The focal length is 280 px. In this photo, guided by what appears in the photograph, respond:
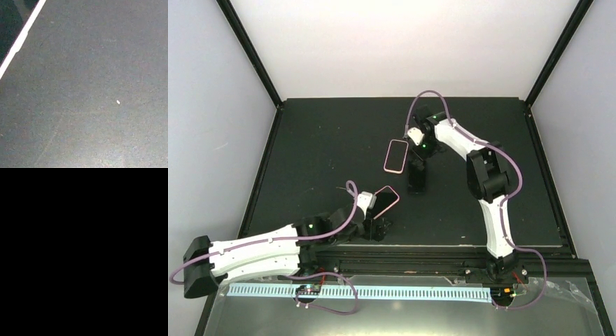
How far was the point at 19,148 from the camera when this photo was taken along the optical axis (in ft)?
0.635

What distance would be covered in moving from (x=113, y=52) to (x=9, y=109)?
9.8 centimetres

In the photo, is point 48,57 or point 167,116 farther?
point 167,116

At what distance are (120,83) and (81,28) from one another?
56mm

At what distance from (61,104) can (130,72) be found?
0.068 metres

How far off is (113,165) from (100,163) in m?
0.011

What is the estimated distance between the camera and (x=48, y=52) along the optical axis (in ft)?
0.709

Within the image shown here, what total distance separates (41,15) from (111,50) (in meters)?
0.065

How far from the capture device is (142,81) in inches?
9.54

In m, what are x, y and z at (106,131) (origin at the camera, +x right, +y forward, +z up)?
(0.018, 0.219, -0.037)

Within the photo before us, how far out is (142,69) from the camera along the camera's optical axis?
245mm

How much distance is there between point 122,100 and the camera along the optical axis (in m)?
0.230

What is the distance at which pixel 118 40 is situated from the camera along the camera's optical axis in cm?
24.2

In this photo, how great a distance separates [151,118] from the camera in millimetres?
237

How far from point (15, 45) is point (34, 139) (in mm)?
67

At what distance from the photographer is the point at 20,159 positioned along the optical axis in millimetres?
192

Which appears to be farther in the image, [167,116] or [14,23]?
[167,116]

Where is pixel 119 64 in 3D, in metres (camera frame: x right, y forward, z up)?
(0.031, 0.238, 0.017)

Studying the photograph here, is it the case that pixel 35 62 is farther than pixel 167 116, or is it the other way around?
pixel 167 116

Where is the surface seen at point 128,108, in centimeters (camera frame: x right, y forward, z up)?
(3.7, 23.1, -2.0)

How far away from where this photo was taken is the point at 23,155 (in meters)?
0.193
